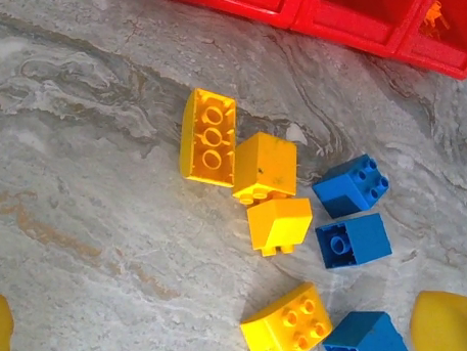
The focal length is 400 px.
Operator: Approaching the orange lego seen at (285,330) to sweep it apart from the blue lego seen at (365,347): come at it from the left or right, in camera terms?
Robot: Right.
Operator: If we keep only the pixel columns to the right of the blue lego seen at (365,347)'s center, is the orange lego seen at (285,330)'s center kept?
Robot: No.
Operator: Suppose the gripper picks items starting from the bottom of the frame and working up. Which of the orange lego seen at (285,330) or the blue brick seen at (354,242) does it pick first?
Robot: The orange lego.
Operator: To push the blue brick seen at (354,242) toward the gripper, which side of it should your hand go on, left or right, as seen from the camera?
Robot: Right.
